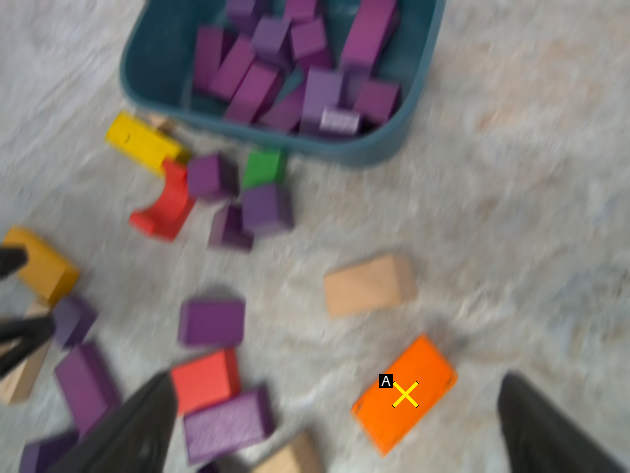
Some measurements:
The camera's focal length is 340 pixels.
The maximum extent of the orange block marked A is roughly 63mm.
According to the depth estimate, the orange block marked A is 209mm from the camera.
